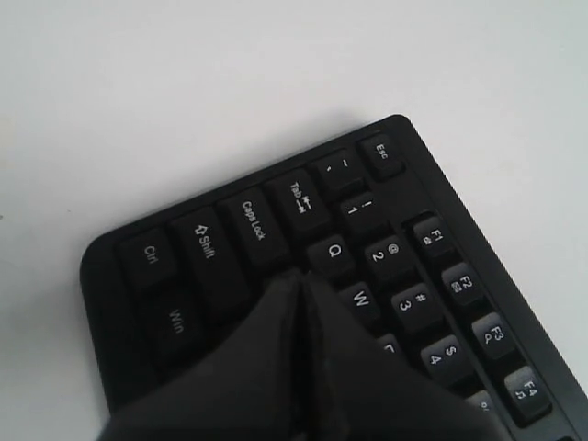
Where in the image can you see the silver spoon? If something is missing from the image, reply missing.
missing
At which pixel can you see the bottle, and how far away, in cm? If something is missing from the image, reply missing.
missing
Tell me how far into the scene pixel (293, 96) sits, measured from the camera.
20.8 cm
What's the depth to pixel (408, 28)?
22.8 cm
